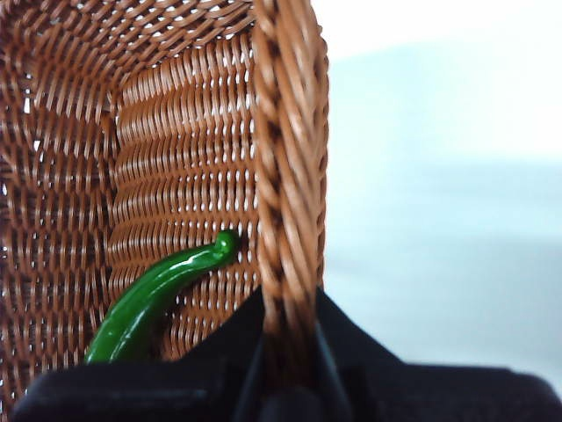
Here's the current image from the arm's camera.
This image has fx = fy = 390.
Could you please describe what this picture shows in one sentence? A shiny, curved green object that looks like a chili pepper lies in a brown wicker basket, with a dark gripper at the bottom edge of the view and a pale, blurry surface to the right.
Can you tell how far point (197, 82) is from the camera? 21.0 centimeters
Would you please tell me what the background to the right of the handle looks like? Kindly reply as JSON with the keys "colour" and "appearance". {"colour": "white to pale blue", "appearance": "plain and blurry"}
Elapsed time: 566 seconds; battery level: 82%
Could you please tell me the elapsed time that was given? 566 seconds
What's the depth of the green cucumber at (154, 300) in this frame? 19.2 centimeters
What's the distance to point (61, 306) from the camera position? 23.1 centimeters
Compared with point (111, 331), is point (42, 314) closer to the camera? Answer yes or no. no
